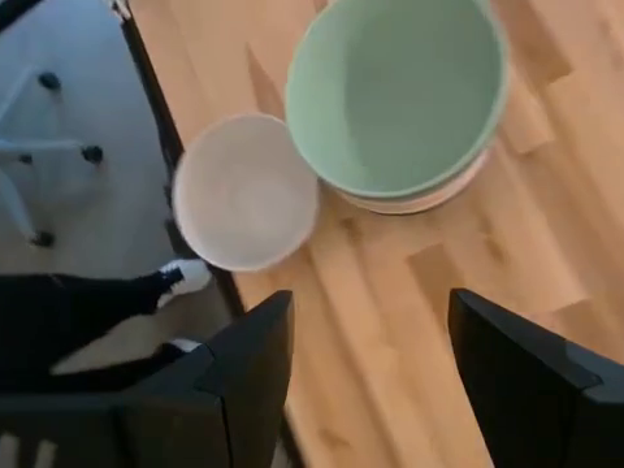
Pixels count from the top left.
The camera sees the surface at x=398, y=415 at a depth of 415 millimetres.
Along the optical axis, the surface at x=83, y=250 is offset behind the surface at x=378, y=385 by 1254 millimetres.
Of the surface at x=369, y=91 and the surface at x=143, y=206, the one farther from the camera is the surface at x=143, y=206.
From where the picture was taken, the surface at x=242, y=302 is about 485 millimetres away.
